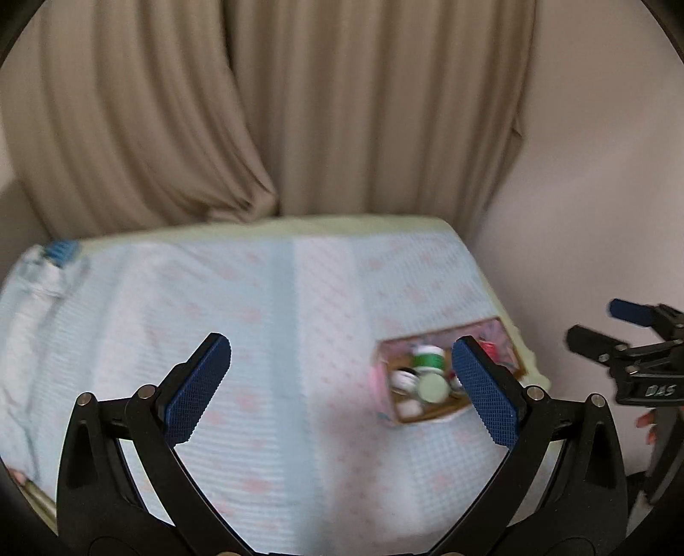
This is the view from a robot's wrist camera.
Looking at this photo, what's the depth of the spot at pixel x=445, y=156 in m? The depth is 0.808 m.
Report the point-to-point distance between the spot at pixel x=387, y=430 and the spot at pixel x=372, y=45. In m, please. That's roughly 0.858 m.
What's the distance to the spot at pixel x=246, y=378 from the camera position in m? Roughly 0.495 m from the viewpoint.
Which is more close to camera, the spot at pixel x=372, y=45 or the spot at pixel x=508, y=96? The closer one is the spot at pixel x=372, y=45.
